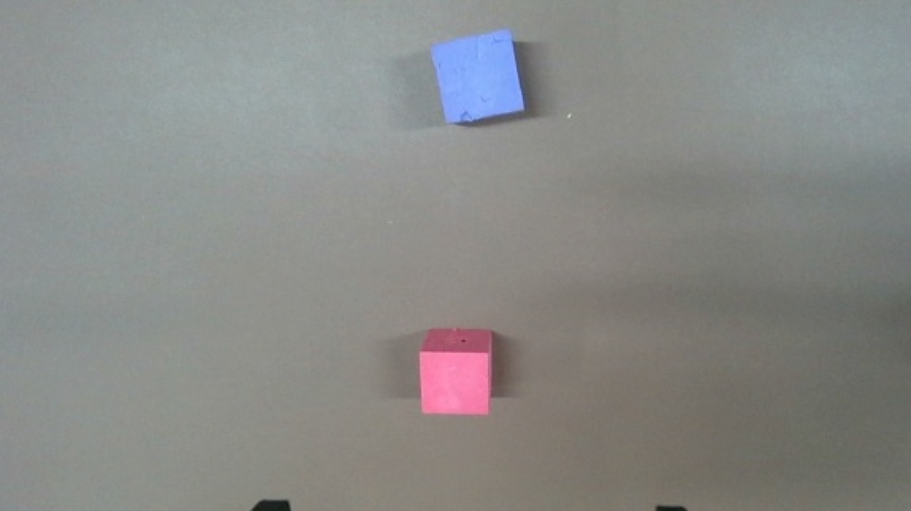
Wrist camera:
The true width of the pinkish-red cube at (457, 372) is 2.4 inches.
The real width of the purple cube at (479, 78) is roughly 2.4 inches.
